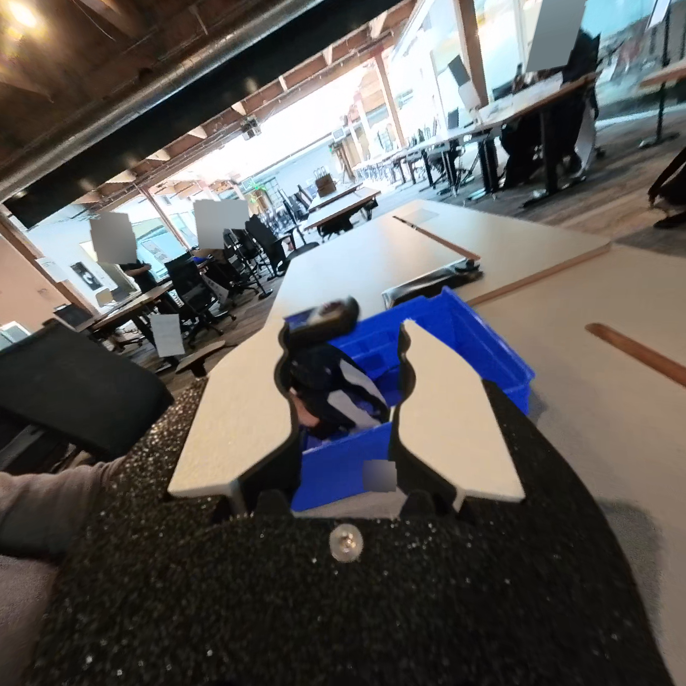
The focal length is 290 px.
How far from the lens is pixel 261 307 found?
3.824 m

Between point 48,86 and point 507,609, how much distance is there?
5750 mm

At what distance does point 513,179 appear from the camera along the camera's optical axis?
333.5cm

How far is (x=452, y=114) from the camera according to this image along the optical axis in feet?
14.779

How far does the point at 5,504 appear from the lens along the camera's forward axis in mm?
317

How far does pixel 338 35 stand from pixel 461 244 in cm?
491.6

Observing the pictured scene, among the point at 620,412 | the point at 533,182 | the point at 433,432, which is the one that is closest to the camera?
the point at 433,432

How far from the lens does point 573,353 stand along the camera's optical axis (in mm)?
353

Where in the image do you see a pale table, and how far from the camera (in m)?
(593, 445), 0.265 m

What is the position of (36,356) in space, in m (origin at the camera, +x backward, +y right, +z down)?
(-0.882, -0.937, 0.040)

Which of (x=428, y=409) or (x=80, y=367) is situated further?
(x=80, y=367)

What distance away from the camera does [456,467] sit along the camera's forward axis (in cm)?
6.6

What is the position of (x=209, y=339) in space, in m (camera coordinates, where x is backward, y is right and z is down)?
(-3.563, -1.647, -0.038)

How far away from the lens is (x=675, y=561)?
19.0 centimetres

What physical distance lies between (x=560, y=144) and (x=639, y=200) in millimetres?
1086

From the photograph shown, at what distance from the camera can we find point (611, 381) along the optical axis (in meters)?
0.305

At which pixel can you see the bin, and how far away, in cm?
(482, 345), 31.9 cm

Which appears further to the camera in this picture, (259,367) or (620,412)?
(620,412)

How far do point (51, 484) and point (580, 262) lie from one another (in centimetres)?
83.6
